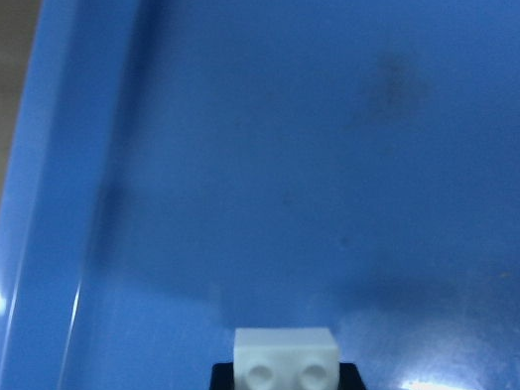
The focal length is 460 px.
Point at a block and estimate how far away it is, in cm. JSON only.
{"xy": [286, 366], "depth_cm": 14.3}
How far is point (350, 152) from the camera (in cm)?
18.5
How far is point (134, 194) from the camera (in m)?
0.192
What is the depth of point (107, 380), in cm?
19.8
